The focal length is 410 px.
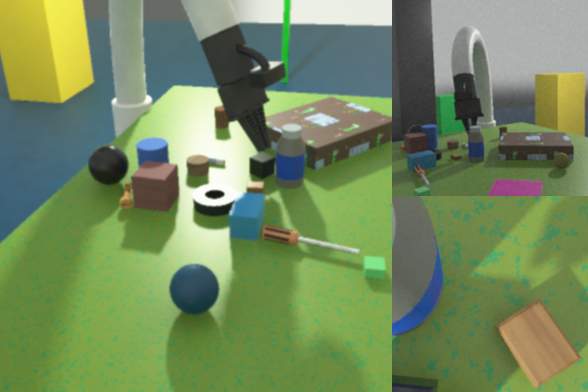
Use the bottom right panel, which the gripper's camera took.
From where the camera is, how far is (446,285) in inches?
6.65

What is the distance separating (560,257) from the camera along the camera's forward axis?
0.174 meters

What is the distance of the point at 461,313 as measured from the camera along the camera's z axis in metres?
0.168

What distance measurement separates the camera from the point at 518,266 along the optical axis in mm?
172

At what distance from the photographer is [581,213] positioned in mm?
177

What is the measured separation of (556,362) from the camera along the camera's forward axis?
0.157m

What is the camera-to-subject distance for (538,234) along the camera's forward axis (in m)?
0.174
